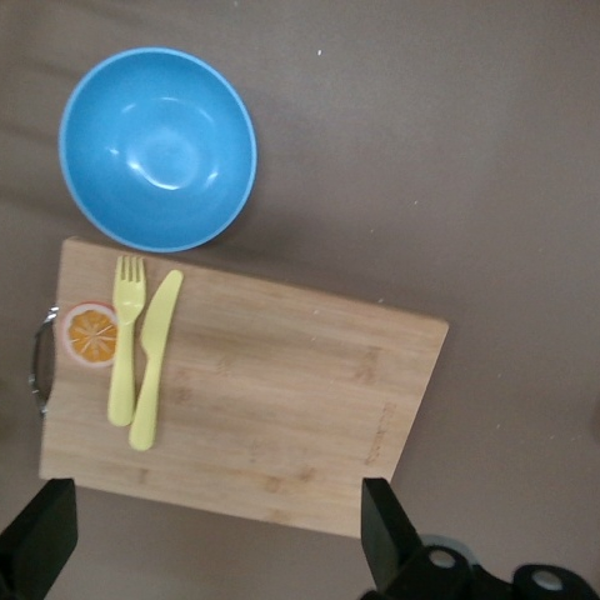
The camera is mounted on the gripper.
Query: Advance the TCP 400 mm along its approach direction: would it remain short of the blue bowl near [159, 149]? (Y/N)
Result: N
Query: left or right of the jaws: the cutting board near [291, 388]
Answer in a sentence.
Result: The side of the gripper that the cutting board near [291, 388] is on is the right.
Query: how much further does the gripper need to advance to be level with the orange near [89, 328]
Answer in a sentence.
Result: Counting only the direction the gripper points, the orange near [89, 328] is ahead of the jaw tips by 24.7 cm.
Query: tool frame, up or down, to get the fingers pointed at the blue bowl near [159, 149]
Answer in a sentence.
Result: In the gripper frame, pointing straight at the blue bowl near [159, 149] requires the gripper to move up.
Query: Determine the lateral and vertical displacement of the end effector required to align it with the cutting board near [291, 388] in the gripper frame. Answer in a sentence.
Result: To center the cutting board near [291, 388] on the tool axis, the gripper moves 4.7 cm to the right and 3.4 cm down.
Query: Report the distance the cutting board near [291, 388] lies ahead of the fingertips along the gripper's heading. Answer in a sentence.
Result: The axial distance from the jaws to the cutting board near [291, 388] is 26.4 cm.
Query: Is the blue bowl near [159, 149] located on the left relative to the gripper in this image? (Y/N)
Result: Y
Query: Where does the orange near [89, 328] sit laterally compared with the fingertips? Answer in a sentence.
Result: Seen from the wrist camera, the orange near [89, 328] is offset from the fingertips by 12.6 cm to the left.
